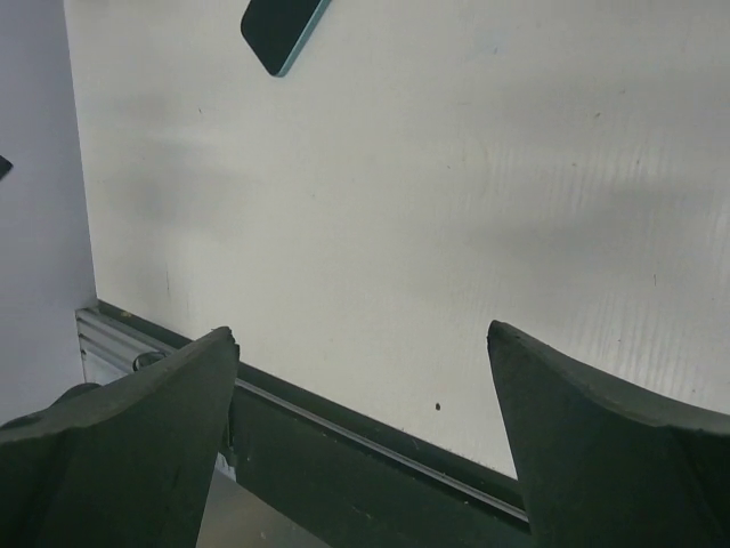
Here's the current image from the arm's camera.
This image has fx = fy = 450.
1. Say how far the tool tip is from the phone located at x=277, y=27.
approximately 333mm
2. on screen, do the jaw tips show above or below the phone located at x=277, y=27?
below
